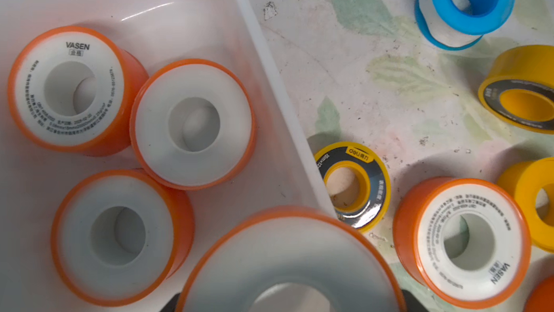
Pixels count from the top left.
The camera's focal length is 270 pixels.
With the gripper opened to 40 millimetres, will the printed roll at (70, 56) fit between the fingers? Yes or no?
no
Depth reading at the printed roll at (70, 56)? Roughly is fine. Say it as you would aloud.
one hundred fifty-five millimetres
